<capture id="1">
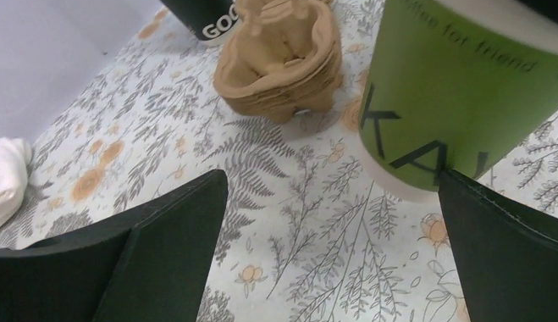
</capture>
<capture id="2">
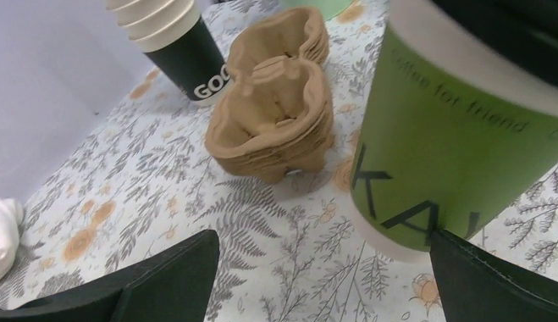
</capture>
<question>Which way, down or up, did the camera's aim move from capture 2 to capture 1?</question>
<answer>down</answer>
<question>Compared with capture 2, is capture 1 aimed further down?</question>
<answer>yes</answer>
